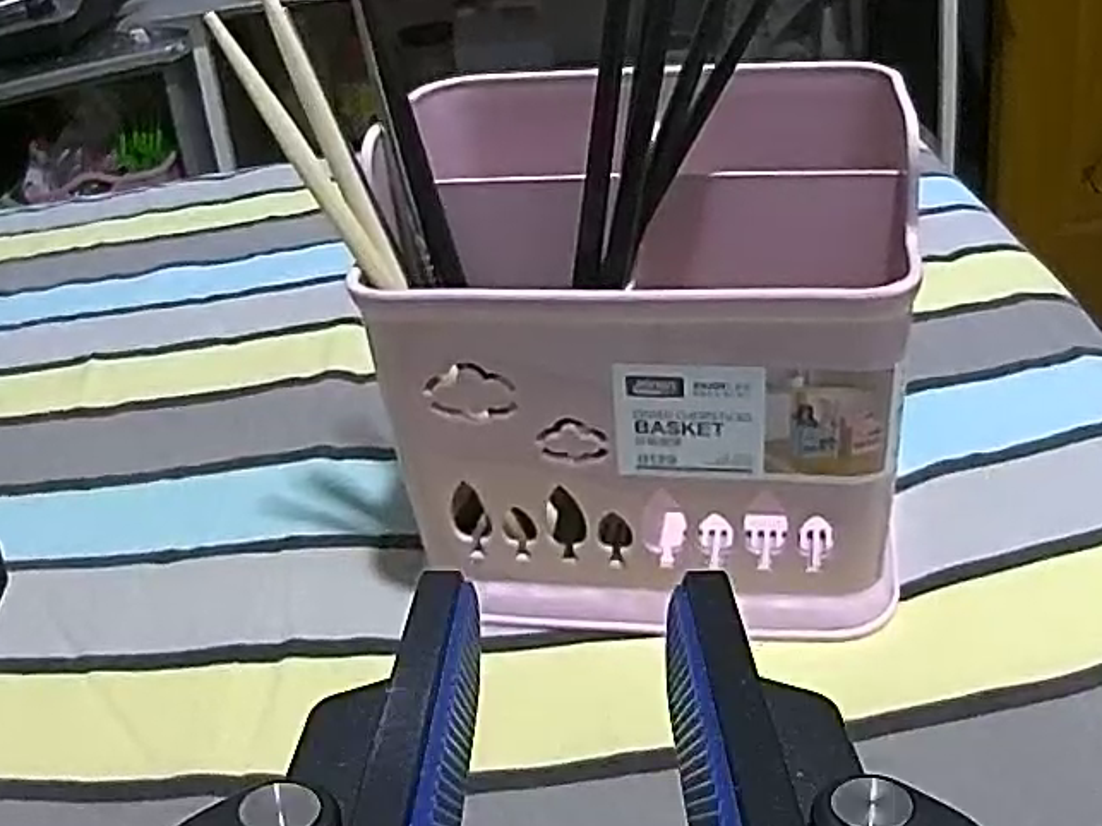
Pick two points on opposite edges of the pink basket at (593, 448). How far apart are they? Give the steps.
Actual size ≈ 13.6 cm
Opposite edges: (372, 349), (905, 349)
Size in the image = 905 - 372 = 533 px
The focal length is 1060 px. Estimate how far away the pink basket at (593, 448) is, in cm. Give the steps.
Depth = focal length * actual size / size in the image = 1060 * 13.6 / 533 = 27.0 cm
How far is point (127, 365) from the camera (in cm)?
47.6
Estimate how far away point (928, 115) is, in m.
1.475
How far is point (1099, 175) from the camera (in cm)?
155.8
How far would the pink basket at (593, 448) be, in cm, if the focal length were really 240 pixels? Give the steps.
Depth = focal length * actual size / size in the image = 240 * 13.6 / 533 = 6.1 cm
